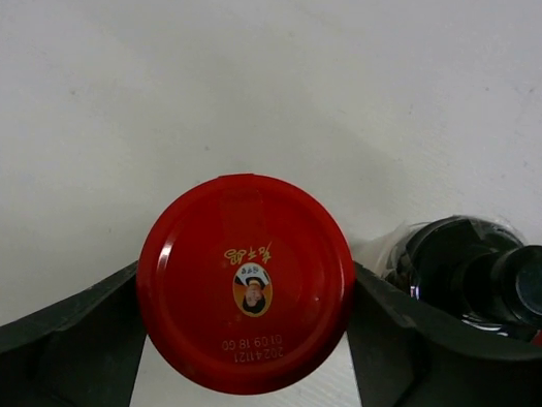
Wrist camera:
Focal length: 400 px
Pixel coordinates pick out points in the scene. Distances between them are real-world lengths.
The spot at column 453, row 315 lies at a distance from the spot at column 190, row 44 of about 24.0 centimetres.
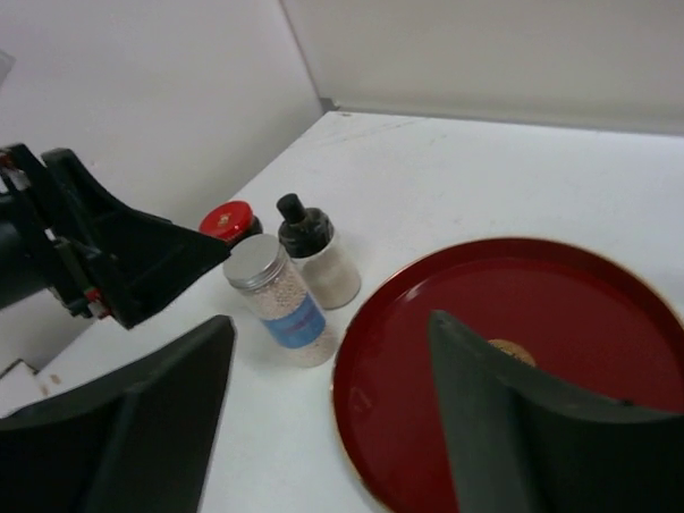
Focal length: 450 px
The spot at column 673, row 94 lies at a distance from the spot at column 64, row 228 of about 64.4 centimetres.
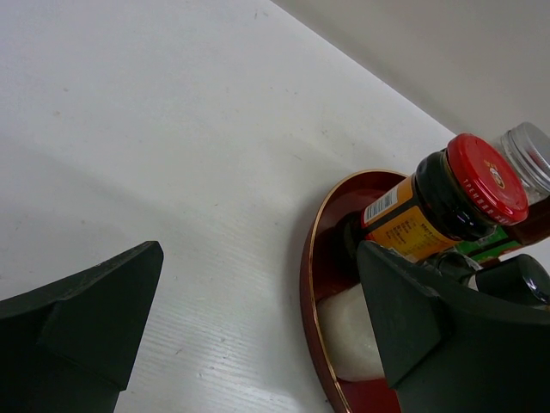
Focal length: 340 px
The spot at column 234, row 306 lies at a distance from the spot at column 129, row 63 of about 22.6 centimetres.
